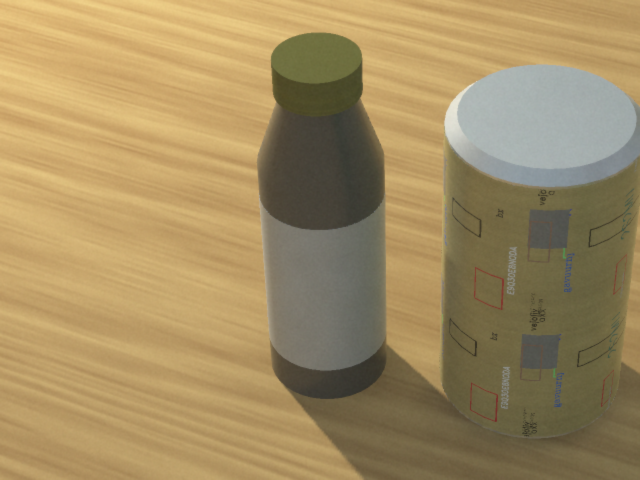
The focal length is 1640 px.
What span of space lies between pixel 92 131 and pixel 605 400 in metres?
0.28

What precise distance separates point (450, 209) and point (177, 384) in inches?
5.38

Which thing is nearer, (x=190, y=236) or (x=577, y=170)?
(x=577, y=170)

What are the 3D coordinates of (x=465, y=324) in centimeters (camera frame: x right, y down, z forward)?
(5.0, 2.9, 56.6)

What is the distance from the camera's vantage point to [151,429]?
0.60 metres

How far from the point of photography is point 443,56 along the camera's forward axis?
0.78 metres

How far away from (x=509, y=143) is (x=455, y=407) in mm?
119

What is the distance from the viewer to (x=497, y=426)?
23.02 inches

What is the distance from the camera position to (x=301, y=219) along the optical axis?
55.4 centimetres

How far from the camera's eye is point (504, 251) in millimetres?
533

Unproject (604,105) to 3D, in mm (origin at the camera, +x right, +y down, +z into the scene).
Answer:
(93, -44, 536)

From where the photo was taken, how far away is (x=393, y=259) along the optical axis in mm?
668

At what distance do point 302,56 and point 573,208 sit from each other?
101 mm

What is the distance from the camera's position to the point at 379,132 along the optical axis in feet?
2.41

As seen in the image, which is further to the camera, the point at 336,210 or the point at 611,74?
the point at 611,74

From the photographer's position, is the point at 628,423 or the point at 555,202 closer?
the point at 555,202

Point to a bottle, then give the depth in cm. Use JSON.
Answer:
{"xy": [323, 221], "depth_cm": 55.4}

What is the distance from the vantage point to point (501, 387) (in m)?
0.57
